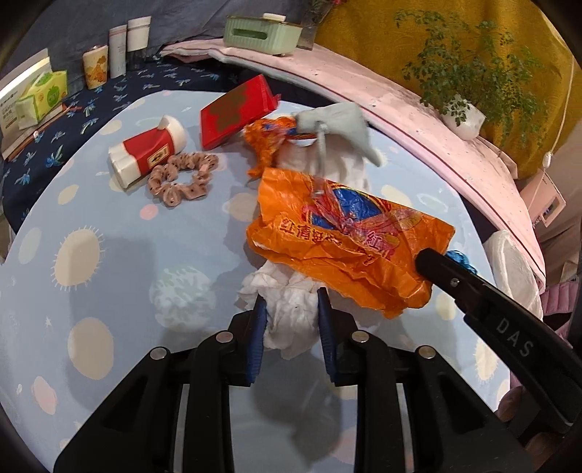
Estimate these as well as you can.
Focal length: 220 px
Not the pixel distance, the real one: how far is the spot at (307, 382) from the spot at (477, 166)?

668 mm.

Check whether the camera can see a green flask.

No.

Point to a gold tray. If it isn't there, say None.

None

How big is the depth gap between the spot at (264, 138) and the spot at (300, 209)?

25 mm.

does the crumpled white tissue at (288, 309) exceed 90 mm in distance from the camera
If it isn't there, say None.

Yes.

